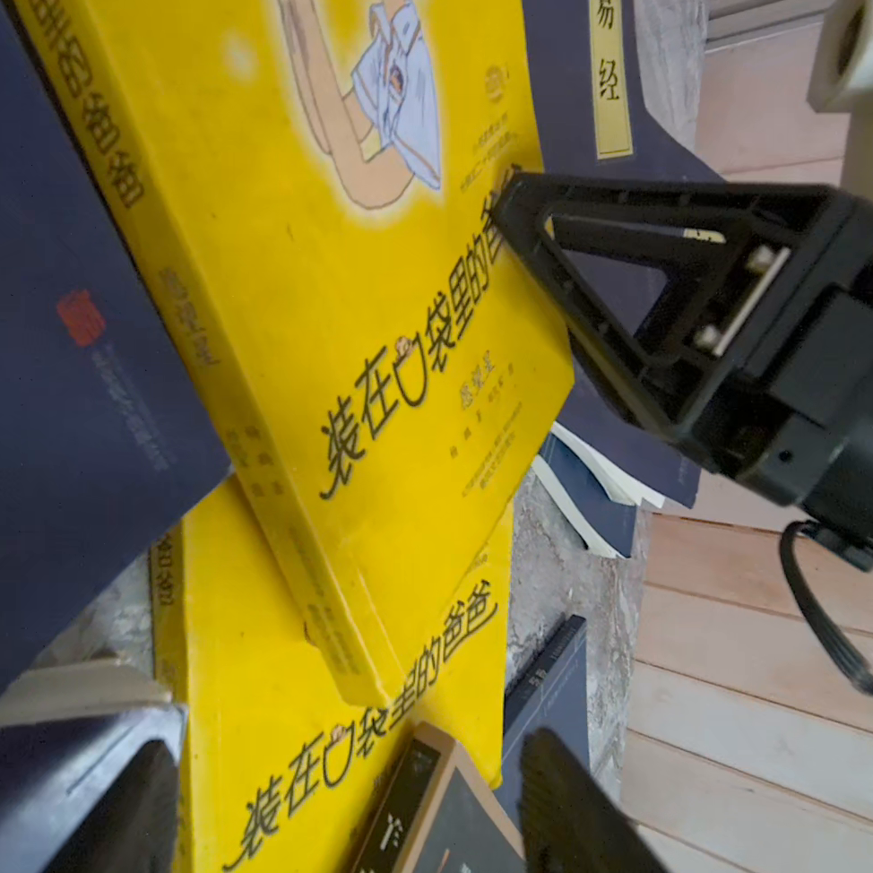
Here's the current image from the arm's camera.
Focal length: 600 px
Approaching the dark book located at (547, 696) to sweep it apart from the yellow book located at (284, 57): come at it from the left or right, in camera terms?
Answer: left
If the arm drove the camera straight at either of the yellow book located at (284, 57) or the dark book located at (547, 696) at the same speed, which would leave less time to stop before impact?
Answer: the yellow book
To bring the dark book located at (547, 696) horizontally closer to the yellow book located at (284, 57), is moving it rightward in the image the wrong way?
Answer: yes
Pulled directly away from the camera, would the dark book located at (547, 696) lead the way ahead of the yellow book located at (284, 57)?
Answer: yes
